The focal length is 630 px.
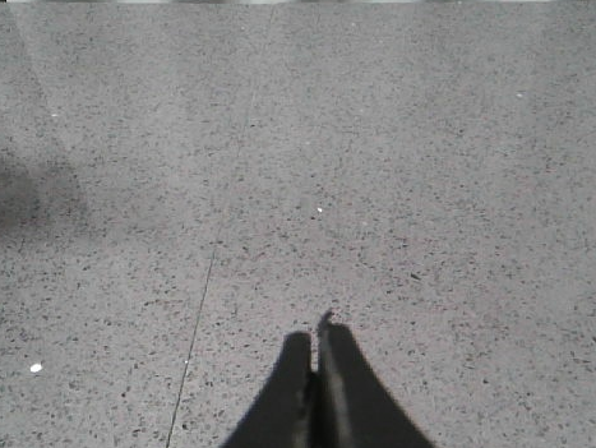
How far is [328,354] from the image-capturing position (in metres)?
0.102

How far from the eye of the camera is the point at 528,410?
309 mm

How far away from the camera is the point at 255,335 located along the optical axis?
346 mm

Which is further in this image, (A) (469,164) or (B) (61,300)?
(A) (469,164)

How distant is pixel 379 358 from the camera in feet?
1.093

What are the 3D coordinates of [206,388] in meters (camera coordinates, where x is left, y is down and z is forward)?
(0.047, 0.084, 0.324)

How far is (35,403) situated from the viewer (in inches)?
12.69

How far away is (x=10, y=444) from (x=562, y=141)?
398 mm

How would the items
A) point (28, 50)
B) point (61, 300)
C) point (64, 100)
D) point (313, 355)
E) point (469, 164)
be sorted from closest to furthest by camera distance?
point (313, 355) → point (61, 300) → point (469, 164) → point (64, 100) → point (28, 50)

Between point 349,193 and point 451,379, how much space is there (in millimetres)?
149

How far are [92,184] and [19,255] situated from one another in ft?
0.235

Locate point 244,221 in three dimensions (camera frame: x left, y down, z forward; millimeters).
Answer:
(35, -2, 409)

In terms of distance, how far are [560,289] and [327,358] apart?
299 mm

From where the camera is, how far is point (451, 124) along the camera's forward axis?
0.478 m

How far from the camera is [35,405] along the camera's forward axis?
0.322 m

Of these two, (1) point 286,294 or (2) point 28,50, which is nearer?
(1) point 286,294

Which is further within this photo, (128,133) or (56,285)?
(128,133)

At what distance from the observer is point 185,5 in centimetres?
63.8

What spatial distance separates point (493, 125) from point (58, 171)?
0.323 metres

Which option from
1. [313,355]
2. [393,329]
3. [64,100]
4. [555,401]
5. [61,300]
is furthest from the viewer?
[64,100]

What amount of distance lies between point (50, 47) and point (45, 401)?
1.230ft

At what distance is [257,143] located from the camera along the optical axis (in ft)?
1.539

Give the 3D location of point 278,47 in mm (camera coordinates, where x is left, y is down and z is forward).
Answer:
(17, -161, 570)
